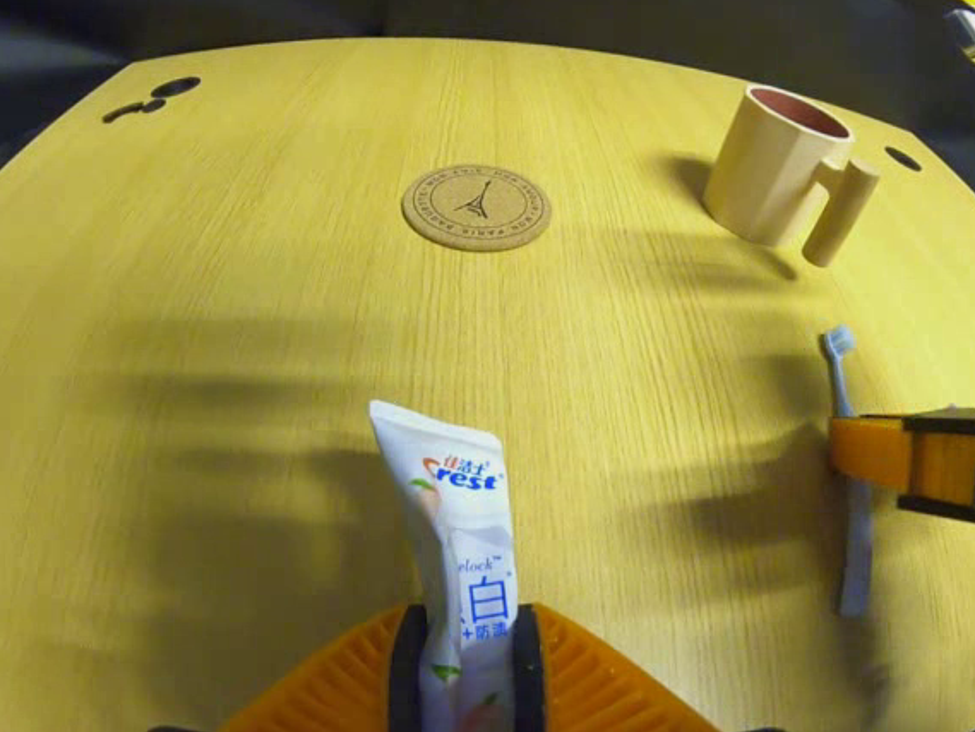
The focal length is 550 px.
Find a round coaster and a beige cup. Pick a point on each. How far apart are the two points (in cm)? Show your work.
Round coaster: at (472, 204), depth ≈ 31.6 cm
Beige cup: at (785, 150), depth ≈ 25.6 cm
Gap across the image ≈ 18.4 cm
Depth gap = 31.6 − 25.6 = 6.0 cm
Straight-line distance = √(gap across the image² + depth gap²) = √(18.4² + 6.0²) = 19.4 cm
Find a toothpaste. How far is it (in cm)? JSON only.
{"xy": [442, 458], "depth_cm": 13.9}
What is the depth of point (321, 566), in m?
0.184
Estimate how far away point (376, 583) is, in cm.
18.3
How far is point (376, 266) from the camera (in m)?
0.280
